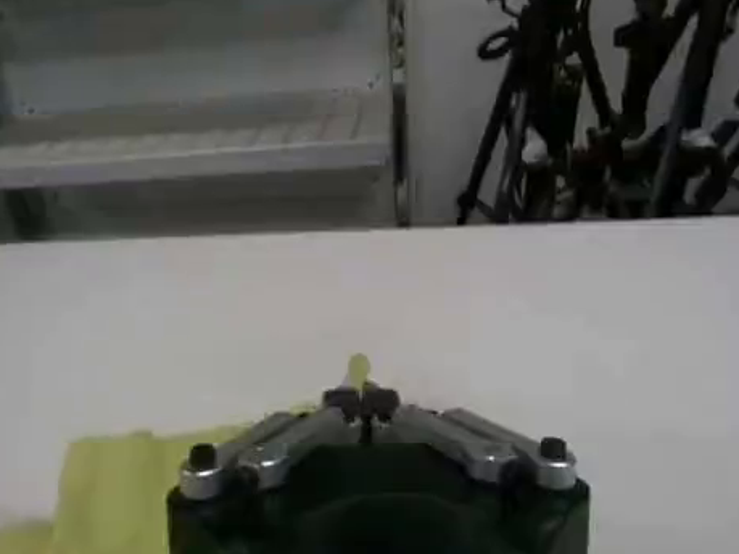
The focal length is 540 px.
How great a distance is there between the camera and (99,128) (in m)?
1.05

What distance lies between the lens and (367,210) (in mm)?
1214

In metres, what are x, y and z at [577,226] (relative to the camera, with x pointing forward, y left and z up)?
(0.381, -0.146, 0.035)

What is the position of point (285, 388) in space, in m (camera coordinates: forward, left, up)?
(0.252, 0.040, -0.053)

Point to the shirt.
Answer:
(115, 480)

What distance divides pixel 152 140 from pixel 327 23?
0.43m

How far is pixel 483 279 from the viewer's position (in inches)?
12.88

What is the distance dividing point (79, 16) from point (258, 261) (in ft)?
3.44

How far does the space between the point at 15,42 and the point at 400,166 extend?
3.190 ft

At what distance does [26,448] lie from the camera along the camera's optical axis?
0.23m

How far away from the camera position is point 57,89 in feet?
3.83

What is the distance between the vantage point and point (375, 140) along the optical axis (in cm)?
80.3

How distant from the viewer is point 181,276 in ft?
1.17

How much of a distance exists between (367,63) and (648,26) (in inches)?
20.48

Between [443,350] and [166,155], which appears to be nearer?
[443,350]

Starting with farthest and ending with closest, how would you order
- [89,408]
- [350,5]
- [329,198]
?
[329,198] → [350,5] → [89,408]

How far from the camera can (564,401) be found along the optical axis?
23.4 cm

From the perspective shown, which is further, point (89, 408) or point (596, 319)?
point (596, 319)
